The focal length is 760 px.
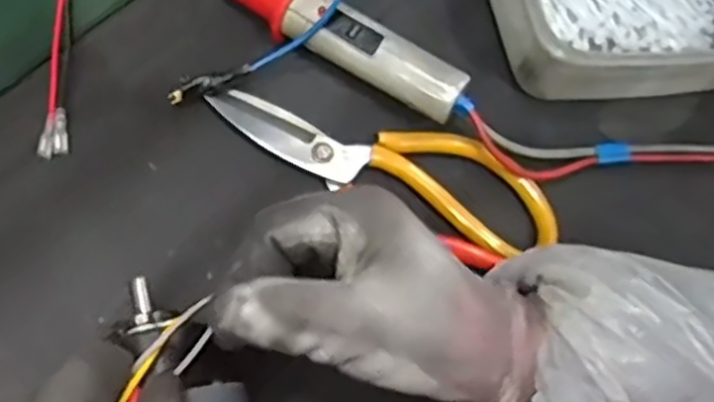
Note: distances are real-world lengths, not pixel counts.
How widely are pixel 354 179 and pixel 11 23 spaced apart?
21.5 cm

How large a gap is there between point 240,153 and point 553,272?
0.17 meters

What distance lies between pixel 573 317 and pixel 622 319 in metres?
0.01

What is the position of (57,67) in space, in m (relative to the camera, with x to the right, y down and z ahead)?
(-0.166, -0.073, 0.397)

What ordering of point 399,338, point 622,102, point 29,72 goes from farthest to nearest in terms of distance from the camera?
point 622,102 > point 29,72 > point 399,338

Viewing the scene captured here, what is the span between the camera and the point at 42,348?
14.20 inches

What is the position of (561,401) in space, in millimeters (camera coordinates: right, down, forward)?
(65, 64, 278)

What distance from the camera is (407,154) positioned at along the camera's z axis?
41.7 centimetres

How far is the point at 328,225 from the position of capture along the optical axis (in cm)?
28.8

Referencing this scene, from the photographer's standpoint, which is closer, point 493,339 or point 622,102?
point 493,339

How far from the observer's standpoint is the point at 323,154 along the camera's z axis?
1.330ft

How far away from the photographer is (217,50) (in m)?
0.42

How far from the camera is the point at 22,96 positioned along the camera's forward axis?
0.39 meters

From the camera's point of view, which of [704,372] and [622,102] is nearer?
[704,372]

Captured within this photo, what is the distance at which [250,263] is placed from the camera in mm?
287

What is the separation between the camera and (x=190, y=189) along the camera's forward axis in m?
0.40

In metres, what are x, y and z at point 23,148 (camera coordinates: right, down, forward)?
(-0.176, -0.027, 0.379)

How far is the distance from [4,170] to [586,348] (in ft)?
0.93

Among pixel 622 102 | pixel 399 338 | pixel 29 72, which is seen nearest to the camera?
pixel 399 338

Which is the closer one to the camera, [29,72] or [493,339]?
[493,339]

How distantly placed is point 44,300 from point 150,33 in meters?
0.16

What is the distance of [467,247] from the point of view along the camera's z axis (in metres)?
0.41

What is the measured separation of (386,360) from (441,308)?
2.7 centimetres
